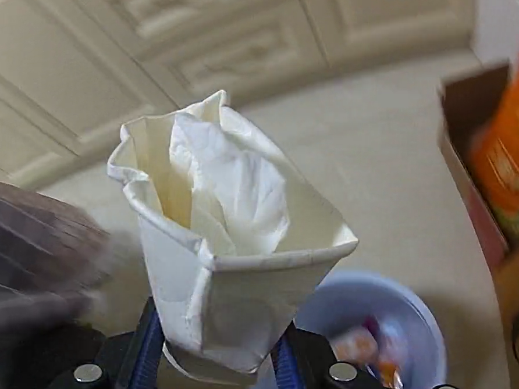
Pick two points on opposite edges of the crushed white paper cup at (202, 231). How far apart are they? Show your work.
Actual span ≈ 6.2 cm
Opposite edges: (119, 142), (288, 323)
Span in pixels = sqrt((288 - 119)^2 + (323 - 142)^2) = 248 px
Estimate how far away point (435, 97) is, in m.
0.71
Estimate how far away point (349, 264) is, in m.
0.68
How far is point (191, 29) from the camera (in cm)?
70.6
